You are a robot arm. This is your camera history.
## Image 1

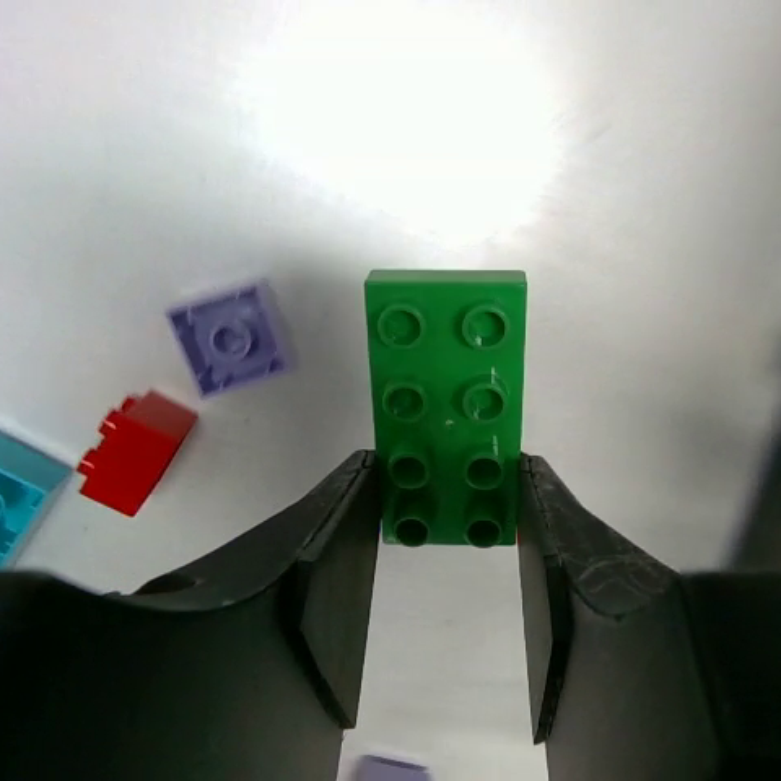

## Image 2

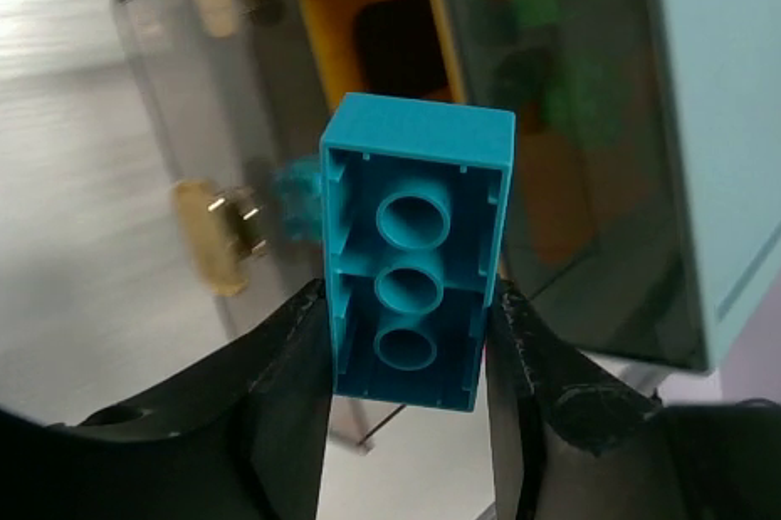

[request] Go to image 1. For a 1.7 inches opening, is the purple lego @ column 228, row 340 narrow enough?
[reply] Yes
